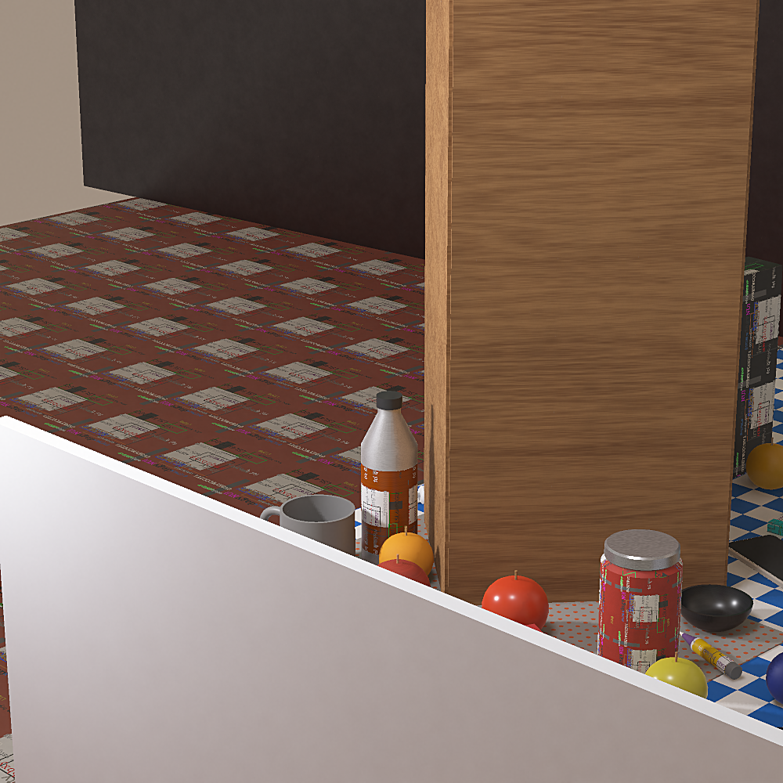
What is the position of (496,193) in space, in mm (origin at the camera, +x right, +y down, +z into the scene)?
(108, -205, 2128)

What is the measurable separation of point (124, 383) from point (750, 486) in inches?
123.27

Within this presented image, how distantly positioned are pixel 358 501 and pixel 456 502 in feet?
8.183

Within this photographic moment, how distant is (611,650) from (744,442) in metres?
0.637

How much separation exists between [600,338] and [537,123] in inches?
9.58

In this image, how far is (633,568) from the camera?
2041 millimetres

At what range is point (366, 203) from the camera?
679.2 centimetres

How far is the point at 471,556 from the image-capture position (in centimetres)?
225.9

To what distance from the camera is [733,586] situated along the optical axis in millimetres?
2331

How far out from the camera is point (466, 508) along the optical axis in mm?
2240

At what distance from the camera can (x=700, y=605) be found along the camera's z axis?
2254mm

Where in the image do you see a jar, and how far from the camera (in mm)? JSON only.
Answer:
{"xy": [640, 598], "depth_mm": 2046}

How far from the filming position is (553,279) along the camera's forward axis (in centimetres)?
216.3

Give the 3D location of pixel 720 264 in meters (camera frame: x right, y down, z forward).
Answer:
(0.347, -0.134, 2.172)

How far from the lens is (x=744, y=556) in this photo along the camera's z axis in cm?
238.9

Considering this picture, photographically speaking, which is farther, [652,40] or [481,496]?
[481,496]

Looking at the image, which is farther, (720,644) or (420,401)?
(420,401)

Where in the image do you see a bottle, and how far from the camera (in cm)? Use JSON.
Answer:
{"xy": [387, 477], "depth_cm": 233.9}

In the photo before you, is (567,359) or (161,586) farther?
(567,359)
